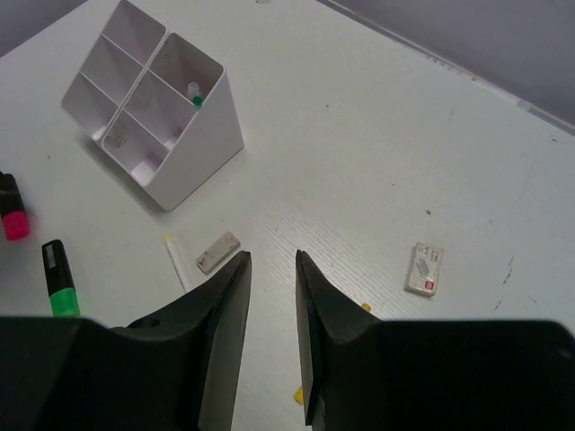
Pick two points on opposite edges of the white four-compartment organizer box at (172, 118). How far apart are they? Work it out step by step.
Actual size ≈ 21.9 cm
Opposite edges: (95, 44), (222, 166)
Size in the image = √((222 - 95)² + (166 - 44)²) = 176 px
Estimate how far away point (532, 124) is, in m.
0.47
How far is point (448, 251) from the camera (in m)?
0.41
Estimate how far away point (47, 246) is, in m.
0.43
